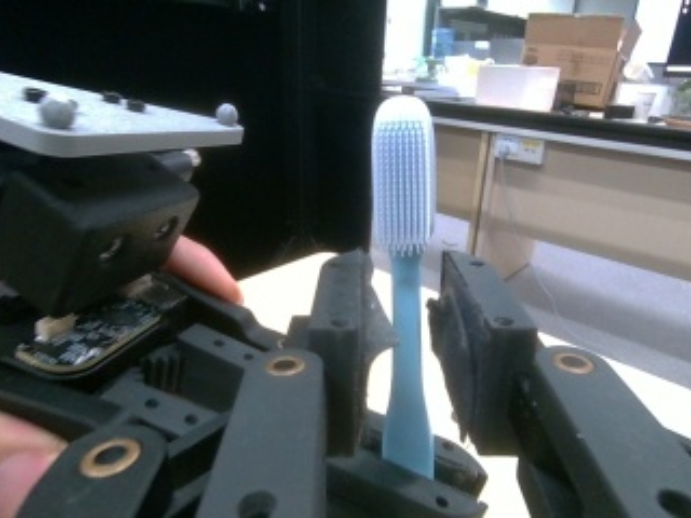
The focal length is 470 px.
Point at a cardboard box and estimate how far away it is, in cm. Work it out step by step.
Location: (581, 44)
Opposite edges: (523, 58), (624, 62)
Span in pixels = sqrt((624 - 523)^2 + (62 - 58)^2) = 101 px
Physical span ≈ 34.6 cm
Distance = focal length * physical span / span in pixels = 470 * 34.6 / 101 = 161.0 cm
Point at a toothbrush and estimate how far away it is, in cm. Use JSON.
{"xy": [402, 126], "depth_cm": 8.6}
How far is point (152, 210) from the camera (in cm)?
12.9
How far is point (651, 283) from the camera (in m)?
2.05
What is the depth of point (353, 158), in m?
1.38
